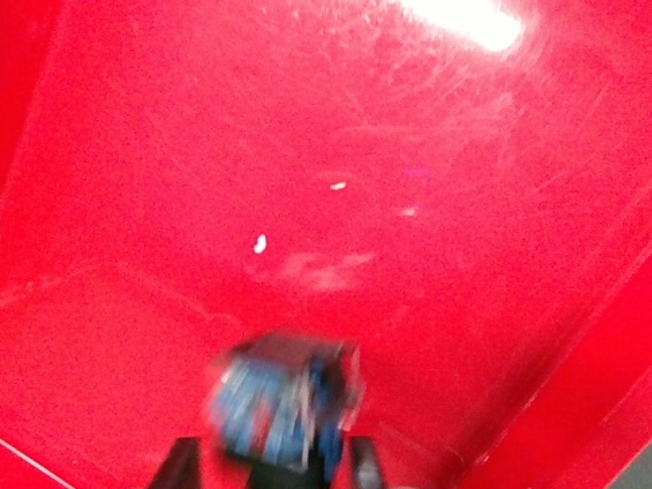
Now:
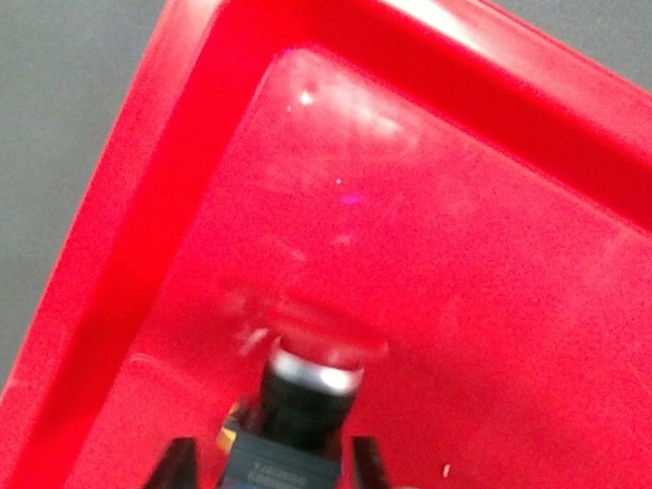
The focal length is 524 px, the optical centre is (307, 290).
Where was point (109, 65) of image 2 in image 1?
out of view
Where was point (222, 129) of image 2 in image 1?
out of view
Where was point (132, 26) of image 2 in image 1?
out of view
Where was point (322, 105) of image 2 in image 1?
out of view
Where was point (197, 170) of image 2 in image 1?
out of view
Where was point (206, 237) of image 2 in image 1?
out of view
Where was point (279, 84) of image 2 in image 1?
out of view
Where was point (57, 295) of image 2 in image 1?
out of view
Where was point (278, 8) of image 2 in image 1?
out of view
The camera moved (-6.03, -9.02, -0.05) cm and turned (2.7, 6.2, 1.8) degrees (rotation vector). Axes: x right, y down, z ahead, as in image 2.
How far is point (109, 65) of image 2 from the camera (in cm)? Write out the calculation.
In image 1: out of view, so can't triangulate
Depth ≈ 16.9 cm
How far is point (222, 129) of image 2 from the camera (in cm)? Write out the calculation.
In image 1: out of view, so can't triangulate
Depth ≈ 16.6 cm
